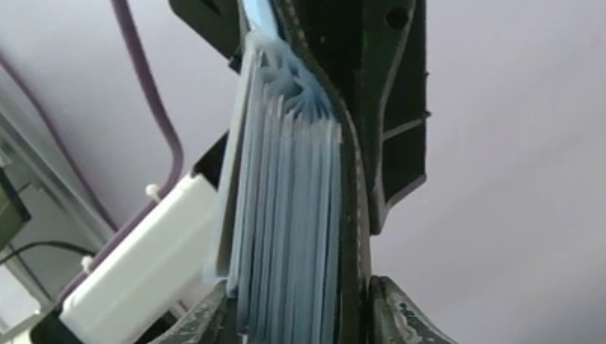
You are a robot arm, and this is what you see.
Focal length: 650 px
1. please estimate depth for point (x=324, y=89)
The camera is 146 millimetres from point (x=324, y=89).
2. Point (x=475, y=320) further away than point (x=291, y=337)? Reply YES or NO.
YES.
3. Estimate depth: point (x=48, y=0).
It's 738 millimetres away.
